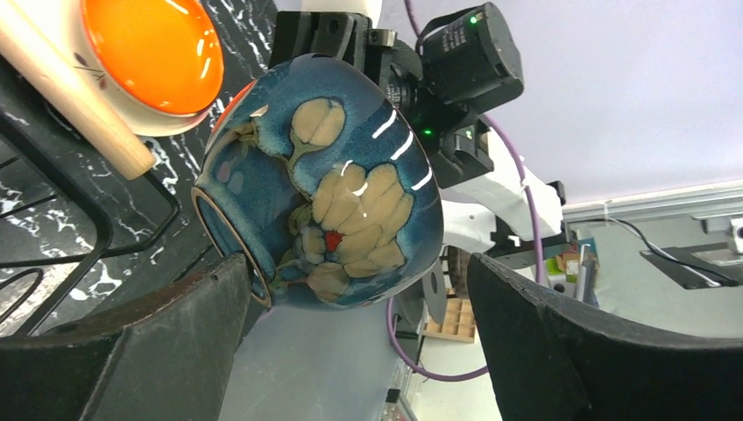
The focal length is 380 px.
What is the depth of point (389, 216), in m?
0.134
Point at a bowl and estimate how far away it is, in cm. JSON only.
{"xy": [315, 190], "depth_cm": 12.9}
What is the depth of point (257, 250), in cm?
13.6
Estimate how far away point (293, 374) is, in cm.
55.7
